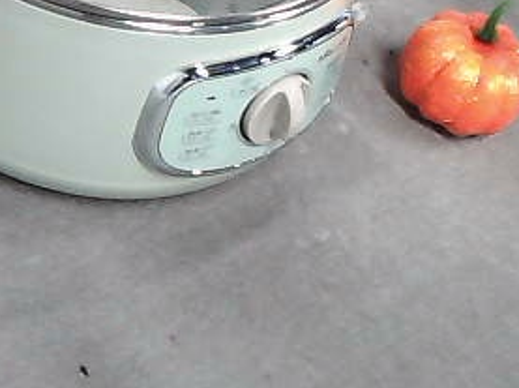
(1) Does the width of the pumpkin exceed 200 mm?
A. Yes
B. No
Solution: B.
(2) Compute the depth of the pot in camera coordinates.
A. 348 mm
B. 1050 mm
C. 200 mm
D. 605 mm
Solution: A.
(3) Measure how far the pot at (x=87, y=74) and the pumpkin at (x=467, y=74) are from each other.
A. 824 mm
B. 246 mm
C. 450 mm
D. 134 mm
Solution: B.
